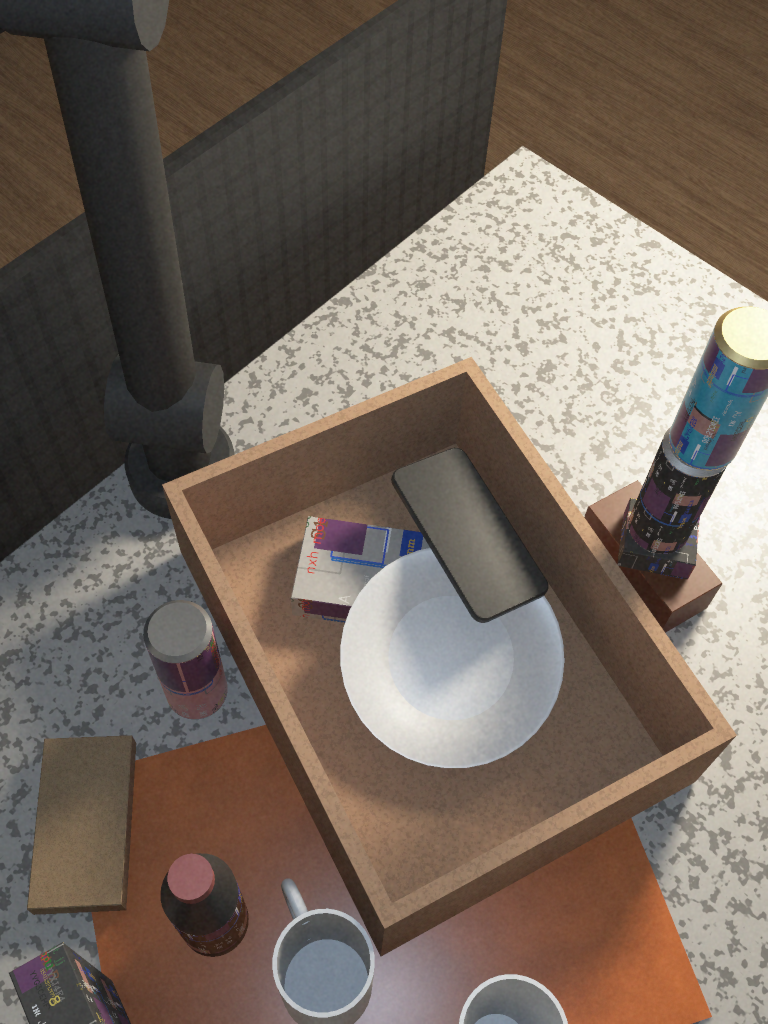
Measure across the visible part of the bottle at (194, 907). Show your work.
Real size ≈ 5.1 cm
Edge pixels: (169, 918), (239, 890)
Size in pixels = √((239 − 169)² + (918 − 890)²) = 75 px
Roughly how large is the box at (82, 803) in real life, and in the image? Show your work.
Real size ≈ 13.8 cm
Edge pixels: (76, 912), (87, 737)
Size in pixels = √((87 − 76)² + (912 − 737)²) = 175 px
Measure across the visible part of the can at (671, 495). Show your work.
Real size ≈ 5.2 cm
Edge pixels: (644, 481), (701, 511)
Size in pixels = √((701 − 644)² + (511 − 481)²) = 64 px
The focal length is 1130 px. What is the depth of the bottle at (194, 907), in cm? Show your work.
Distance = focal length × real size ÷ size in pixels = 1130 × 5.1 ÷ 75 = 76.8 cm
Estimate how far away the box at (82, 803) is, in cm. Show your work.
Distance = focal length × real size ÷ size in pixels = 1130 × 13.8 ÷ 175 = 89.1 cm
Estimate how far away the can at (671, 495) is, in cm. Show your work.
Distance = focal length × real size ÷ size in pixels = 1130 × 5.2 ÷ 64 = 91.8 cm
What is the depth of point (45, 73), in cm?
250.2
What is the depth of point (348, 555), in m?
1.01
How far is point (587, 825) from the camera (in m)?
0.85
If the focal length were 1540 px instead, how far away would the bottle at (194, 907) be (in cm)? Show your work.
Distance = focal length × real size ÷ size in pixels = 1540 × 5.1 ÷ 75 = 104.7 cm
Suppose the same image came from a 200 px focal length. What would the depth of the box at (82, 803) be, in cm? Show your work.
Distance = focal length × real size ÷ size in pixels = 200 × 13.8 ÷ 175 = 15.8 cm
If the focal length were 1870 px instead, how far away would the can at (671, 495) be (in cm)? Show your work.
Distance = focal length × real size ÷ size in pixels = 1870 × 5.2 ÷ 64 = 151.9 cm
